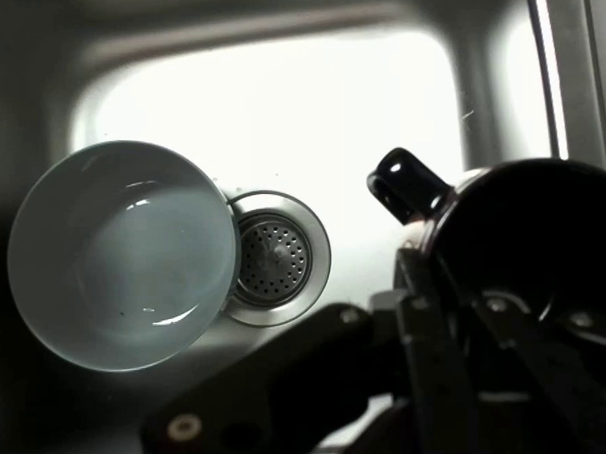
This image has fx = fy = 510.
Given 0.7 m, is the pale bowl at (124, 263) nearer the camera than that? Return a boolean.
True
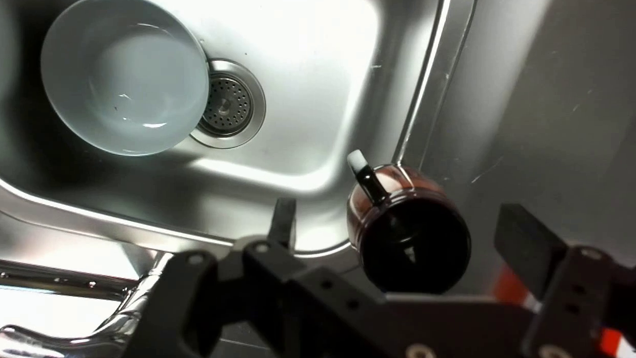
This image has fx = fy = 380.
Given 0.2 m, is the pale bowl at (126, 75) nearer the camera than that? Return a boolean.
False
